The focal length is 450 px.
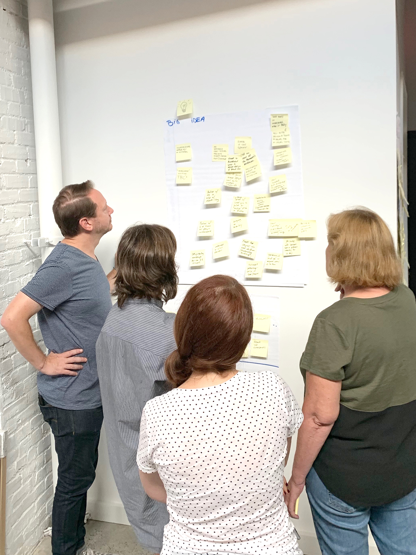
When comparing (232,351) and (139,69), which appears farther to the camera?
(139,69)

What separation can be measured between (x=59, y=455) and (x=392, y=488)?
4.48 feet

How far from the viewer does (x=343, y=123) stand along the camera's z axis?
191 cm

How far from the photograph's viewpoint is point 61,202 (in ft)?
6.33

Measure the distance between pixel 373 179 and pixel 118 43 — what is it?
4.56ft

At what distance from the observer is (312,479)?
139 cm

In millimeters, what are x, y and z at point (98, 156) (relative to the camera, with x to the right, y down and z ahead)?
(-563, -623, 2342)

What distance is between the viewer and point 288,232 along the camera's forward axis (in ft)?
6.70

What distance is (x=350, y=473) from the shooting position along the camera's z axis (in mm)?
1285

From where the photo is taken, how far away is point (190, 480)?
3.40 feet

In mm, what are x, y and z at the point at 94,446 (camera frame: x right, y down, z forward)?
(-501, 743, 1996)

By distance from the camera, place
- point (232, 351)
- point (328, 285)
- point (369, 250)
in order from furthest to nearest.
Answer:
point (328, 285)
point (369, 250)
point (232, 351)

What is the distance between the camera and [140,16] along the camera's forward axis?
218 cm

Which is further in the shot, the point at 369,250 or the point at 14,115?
the point at 14,115

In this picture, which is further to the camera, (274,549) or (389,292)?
(389,292)

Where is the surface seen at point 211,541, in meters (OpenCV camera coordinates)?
(0.01, 0.62, 1.07)

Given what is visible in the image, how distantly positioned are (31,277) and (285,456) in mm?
1649

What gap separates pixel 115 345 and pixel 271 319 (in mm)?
905

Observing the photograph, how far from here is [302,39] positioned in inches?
75.4

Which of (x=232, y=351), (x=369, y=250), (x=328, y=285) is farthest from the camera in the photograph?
(x=328, y=285)

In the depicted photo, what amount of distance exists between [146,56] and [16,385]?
1.68 m

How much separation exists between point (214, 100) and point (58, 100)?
0.84 m

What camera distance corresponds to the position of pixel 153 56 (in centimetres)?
217
